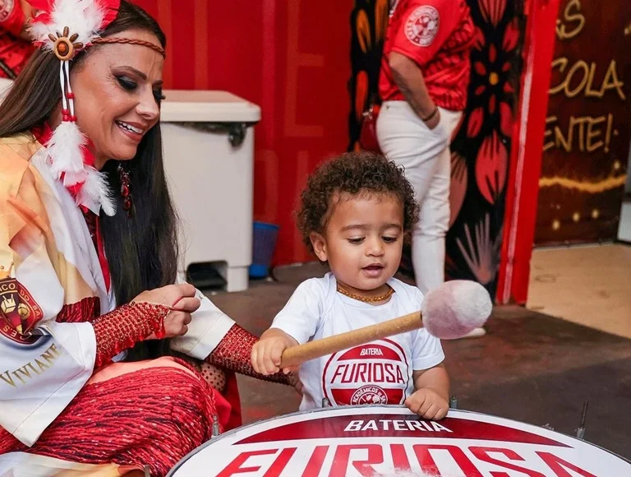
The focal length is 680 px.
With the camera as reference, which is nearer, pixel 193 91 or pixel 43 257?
pixel 43 257

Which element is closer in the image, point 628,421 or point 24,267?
point 24,267

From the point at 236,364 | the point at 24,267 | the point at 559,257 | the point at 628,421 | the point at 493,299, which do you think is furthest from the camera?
the point at 559,257

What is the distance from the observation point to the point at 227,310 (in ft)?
9.36

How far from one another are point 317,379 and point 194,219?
6.16 ft

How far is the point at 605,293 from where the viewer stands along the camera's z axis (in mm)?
3387

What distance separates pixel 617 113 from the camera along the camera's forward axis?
14.2 ft

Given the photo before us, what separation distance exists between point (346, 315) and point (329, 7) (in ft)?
8.28

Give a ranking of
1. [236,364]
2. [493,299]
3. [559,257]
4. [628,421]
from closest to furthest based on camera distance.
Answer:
1. [236,364]
2. [628,421]
3. [493,299]
4. [559,257]

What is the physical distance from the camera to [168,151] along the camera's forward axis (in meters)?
2.84

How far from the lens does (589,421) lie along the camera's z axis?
79.0 inches

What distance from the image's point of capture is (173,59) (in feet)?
10.3

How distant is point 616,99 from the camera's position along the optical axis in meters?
4.32

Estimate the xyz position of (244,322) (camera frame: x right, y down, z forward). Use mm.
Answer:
(-281, 333, 2691)

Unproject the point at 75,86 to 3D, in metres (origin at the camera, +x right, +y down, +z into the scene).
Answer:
(-0.40, -0.25, 1.13)

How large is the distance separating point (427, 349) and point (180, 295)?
1.47 feet

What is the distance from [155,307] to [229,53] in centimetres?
234

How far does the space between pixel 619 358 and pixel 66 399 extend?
214 cm

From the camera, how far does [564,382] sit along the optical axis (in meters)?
2.29

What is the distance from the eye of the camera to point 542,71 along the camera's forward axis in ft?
9.39

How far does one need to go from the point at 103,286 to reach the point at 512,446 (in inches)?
29.0

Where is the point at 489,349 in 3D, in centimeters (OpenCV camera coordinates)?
(65, 41, 255)

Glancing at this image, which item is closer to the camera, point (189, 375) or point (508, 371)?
point (189, 375)
